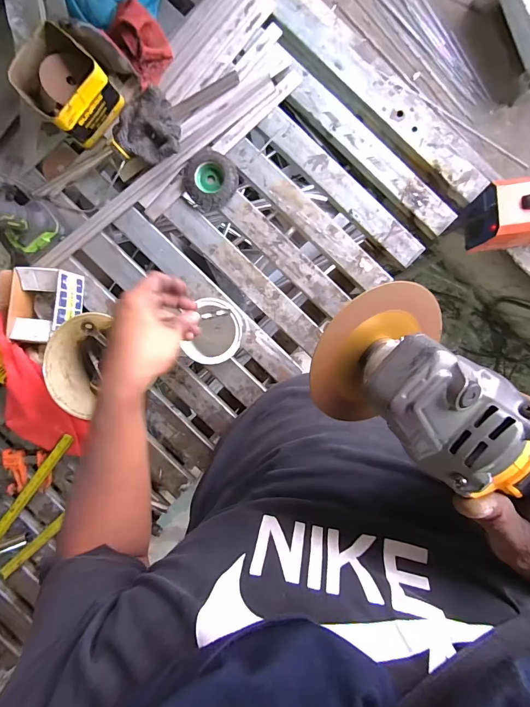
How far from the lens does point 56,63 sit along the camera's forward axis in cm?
56.2

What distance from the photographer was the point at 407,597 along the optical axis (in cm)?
23.4

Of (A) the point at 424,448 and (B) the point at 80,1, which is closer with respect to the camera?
(A) the point at 424,448

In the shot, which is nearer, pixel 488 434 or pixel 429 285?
pixel 488 434

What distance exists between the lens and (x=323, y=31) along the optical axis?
61.8 cm

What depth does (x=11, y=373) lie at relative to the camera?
1.983 ft

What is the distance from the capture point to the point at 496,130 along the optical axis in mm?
1188

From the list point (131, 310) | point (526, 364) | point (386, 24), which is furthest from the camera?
point (526, 364)

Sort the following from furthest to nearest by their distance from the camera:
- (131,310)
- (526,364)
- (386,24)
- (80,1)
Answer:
(526,364)
(386,24)
(80,1)
(131,310)

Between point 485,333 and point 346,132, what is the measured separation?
114.2cm

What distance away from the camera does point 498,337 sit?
4.670 ft

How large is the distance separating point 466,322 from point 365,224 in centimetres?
103.9

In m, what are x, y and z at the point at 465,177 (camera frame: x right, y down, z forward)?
(0.346, -0.304, 0.617)

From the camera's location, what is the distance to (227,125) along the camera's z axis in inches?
24.81

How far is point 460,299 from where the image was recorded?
4.729 ft

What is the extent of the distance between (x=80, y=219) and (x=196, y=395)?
394 millimetres

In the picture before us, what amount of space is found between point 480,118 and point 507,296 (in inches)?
23.67

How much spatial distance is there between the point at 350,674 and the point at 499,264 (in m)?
1.274

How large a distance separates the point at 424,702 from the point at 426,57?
1.551 metres

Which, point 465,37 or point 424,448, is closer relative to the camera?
point 424,448

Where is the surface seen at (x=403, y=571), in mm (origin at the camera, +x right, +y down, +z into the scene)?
(100, 157, 258)

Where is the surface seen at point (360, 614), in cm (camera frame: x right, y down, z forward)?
(6.0, 16.3, 22.3)

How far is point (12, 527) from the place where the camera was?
712mm
